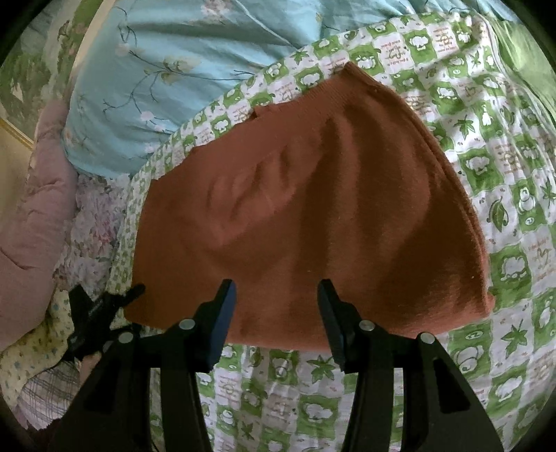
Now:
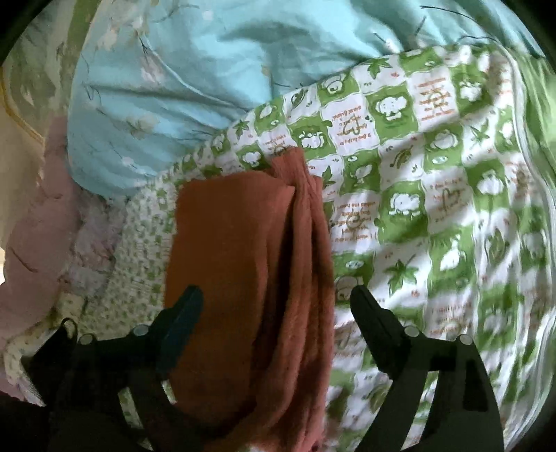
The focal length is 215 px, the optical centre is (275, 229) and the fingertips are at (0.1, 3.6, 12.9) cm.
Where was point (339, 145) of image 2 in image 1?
[387, 66]
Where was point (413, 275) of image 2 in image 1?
[471, 125]
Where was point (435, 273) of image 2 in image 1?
[482, 126]
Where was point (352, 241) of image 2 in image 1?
[422, 115]
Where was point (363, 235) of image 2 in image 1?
[428, 111]
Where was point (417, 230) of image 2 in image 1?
[459, 106]
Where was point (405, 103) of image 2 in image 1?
[427, 40]
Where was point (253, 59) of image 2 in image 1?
[312, 7]
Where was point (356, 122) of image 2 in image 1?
[398, 50]
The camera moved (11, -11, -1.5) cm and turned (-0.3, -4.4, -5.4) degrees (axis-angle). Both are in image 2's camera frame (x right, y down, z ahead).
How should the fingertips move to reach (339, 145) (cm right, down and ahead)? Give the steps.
Match in image 1: (387, 66)
Lens distortion: too large to triangulate
Estimated depth ~ 18.2 cm
Right of the camera ~ 5.9 cm
Down from the camera ~ -7.8 cm
From the fingertips = (right, down, depth) - fingertips = (5.9, -7.8, 18.2) - (0.1, 3.6, 12.9) = (5.8, -11.4, 5.3) cm
If I closed now, would that point be between the fingertips? no
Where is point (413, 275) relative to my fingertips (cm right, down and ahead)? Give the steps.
Match in image 1: (471, 125)
Lens distortion: too large to triangulate
Estimated depth ~ 12.1 cm
Right of the camera ~ 9.3 cm
Down from the camera ~ 3.1 cm
From the fingertips = (right, down, depth) - fingertips = (9.3, 3.1, 12.1) - (0.1, 3.6, 12.9) = (9.2, -0.5, -0.8) cm
If I closed now, would that point be between the fingertips? no
